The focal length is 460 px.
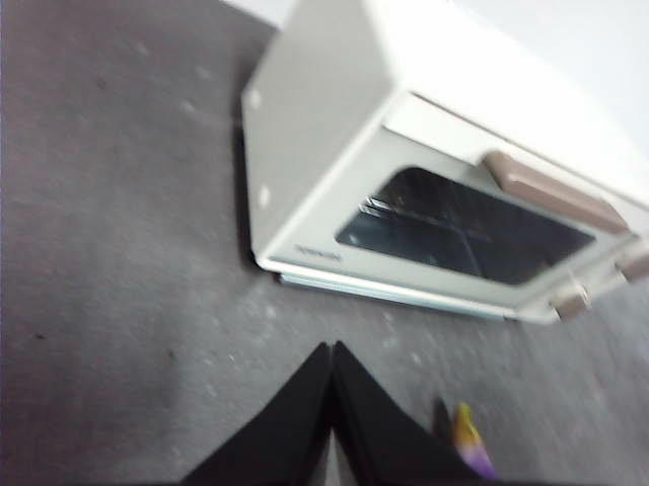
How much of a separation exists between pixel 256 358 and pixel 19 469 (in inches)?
5.86

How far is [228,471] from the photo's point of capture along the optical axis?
6.9 cm

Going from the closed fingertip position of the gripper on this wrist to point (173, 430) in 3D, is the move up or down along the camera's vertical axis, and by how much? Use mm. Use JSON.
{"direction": "down", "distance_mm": 81}

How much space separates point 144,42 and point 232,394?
0.390 metres

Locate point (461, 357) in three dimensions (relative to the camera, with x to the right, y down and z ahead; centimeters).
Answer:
(12.9, 11.4, 45.9)

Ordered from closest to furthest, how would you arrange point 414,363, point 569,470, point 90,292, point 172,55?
point 90,292 → point 414,363 → point 569,470 → point 172,55

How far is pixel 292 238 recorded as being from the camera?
333 mm

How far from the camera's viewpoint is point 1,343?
0.253 metres

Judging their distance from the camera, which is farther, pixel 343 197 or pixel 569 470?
pixel 569 470

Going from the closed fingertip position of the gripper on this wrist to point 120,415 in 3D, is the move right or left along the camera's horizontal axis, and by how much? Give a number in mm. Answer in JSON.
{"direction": "left", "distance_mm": 121}

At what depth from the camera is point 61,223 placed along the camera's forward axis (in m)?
0.316

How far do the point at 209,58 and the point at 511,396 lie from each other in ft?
1.634

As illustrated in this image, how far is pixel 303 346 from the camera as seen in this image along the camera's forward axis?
14.27 inches

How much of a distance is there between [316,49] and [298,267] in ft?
0.542

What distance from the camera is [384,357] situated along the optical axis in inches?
15.80

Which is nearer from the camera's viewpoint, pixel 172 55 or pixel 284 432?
pixel 284 432

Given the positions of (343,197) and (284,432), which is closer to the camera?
(284,432)

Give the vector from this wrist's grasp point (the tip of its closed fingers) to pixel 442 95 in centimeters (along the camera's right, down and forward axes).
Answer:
(5.8, -10.9, 12.4)

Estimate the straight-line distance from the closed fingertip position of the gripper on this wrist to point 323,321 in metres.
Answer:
0.269

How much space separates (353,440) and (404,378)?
0.336 meters

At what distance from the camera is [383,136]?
0.868 ft

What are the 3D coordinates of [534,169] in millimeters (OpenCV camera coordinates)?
(130, -48, 297)

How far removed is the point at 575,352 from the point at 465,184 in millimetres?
389

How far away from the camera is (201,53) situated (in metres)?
0.538

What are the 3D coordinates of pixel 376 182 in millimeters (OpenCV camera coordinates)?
(29, -39, 296)

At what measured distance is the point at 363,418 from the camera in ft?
0.263

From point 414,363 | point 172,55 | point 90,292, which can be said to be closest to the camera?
point 90,292
